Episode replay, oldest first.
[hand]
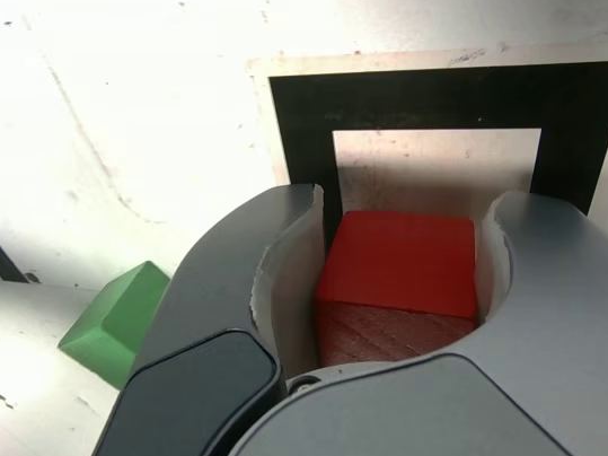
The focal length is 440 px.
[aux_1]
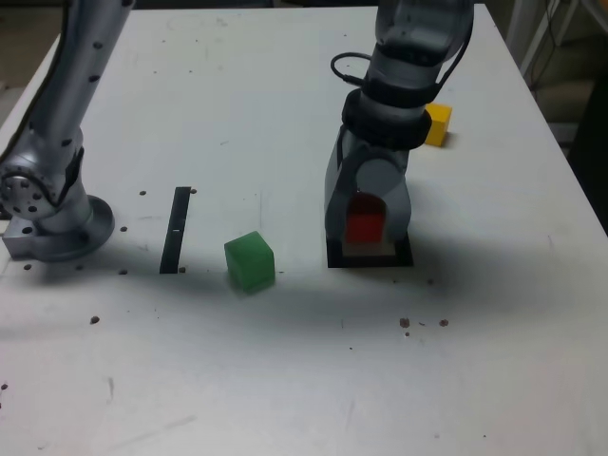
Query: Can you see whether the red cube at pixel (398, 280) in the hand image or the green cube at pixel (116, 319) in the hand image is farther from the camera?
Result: the green cube
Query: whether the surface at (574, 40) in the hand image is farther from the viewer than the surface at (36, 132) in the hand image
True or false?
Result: false
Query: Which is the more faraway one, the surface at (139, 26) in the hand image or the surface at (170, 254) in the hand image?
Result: the surface at (170, 254) in the hand image
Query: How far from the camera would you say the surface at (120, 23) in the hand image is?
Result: about 0.137 m
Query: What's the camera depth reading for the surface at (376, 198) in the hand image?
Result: about 0.152 m
